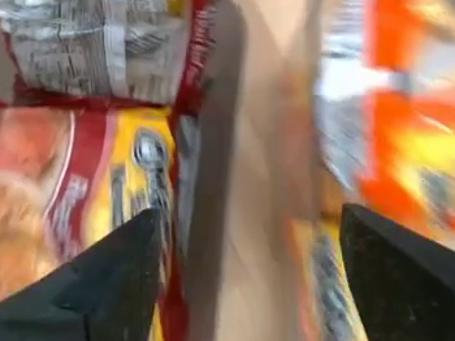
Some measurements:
Prompt: I want to touch the orange packet at (415, 124). How should I move, in my own frame? Answer in a sentence.
Response: My fingers reach the orange packet at (415, 124) once I move 0.076 meters right, 0.007 meters up and 0.076 meters forward.

Prompt: Where does the red packets at (72, 201) sit laterally compared with the fingertips? Answer in a sentence.
Response: The side-to-side move that centers the gripper on the red packets at (72, 201) is 0.073 meters left.

Prompt: gripper pushed 0.2 meters where it points... still short of the red packets at (72, 201)? (yes/no)
Response: no

